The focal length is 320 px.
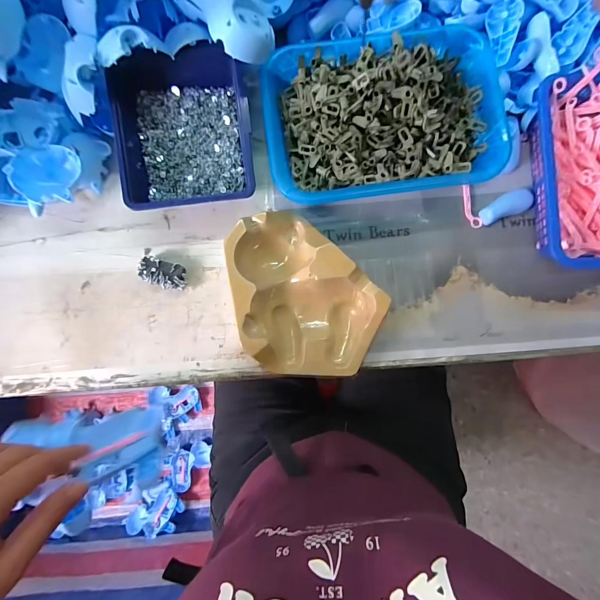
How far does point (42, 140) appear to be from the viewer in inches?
14.76

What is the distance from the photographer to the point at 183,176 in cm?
38.8

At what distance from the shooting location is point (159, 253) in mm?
395

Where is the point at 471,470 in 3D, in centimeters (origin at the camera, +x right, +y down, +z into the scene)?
(55.5, 55.4, 103.9)

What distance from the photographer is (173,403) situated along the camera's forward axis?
1.040 metres

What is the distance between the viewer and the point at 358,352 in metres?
0.347

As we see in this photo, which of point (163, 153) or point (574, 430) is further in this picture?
point (574, 430)

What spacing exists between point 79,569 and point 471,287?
3.713 feet

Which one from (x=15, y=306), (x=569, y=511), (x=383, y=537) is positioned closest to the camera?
(x=383, y=537)

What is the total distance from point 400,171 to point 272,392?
355 millimetres

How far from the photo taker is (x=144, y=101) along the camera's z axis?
370mm

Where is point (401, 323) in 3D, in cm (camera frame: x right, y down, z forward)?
(12.0, 2.8, 38.1)

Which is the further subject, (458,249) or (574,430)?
(574,430)

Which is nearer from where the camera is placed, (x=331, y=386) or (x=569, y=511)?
(x=331, y=386)

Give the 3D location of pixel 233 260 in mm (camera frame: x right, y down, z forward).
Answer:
(-71, -42, 342)

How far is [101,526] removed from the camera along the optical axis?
39.82 inches

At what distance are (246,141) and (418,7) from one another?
0.247m

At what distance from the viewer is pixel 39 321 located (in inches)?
15.11

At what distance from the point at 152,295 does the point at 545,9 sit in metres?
0.548

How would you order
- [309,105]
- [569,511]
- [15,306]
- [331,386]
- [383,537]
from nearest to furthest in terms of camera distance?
[383,537] → [309,105] → [15,306] → [331,386] → [569,511]

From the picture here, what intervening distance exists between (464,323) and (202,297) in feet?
1.039

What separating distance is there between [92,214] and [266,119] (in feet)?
0.820

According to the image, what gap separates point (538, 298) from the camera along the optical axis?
0.384 meters
